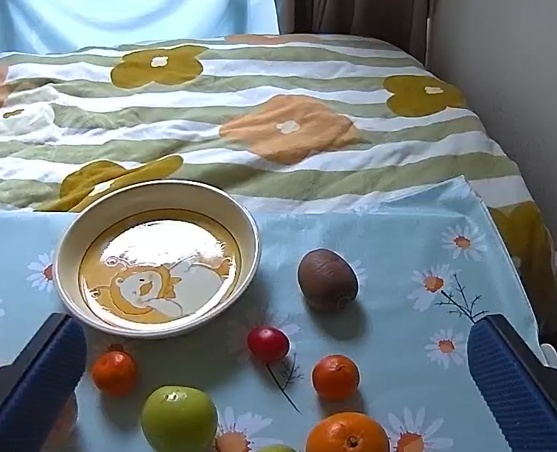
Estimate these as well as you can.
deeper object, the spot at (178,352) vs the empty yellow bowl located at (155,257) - the empty yellow bowl located at (155,257)
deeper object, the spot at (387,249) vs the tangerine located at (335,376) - the spot at (387,249)
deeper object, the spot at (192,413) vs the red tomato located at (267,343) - the red tomato located at (267,343)
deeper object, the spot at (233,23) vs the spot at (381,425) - the spot at (233,23)
